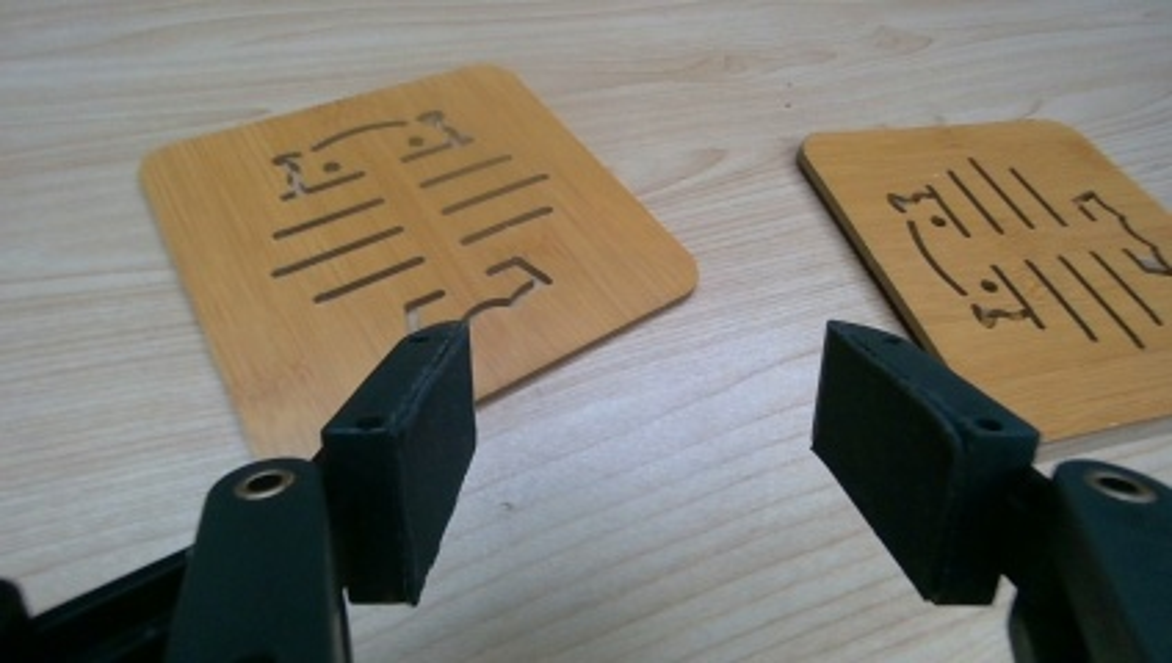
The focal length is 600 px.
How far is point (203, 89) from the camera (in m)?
0.226
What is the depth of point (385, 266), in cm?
18.7
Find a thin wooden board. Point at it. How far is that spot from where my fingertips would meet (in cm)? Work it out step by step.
Where the fingertips would meet: pixel (637, 371), depth ≈ 11.4 cm
Thin wooden board: pixel (404, 208), depth ≈ 20.2 cm
Forward = object depth - fingertip depth = 20.2 - 11.4 = 8.8 cm
Right of the fingertips ≈ -7.1 cm
Down from the fingertips ≈ -4.9 cm
Total distance = sqrt(forward^2 + right^2 + down^2) = sqrt(8.8^2 + (-7.1)^2 + (-4.9)^2) = 12.3 cm
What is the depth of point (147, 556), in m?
0.132
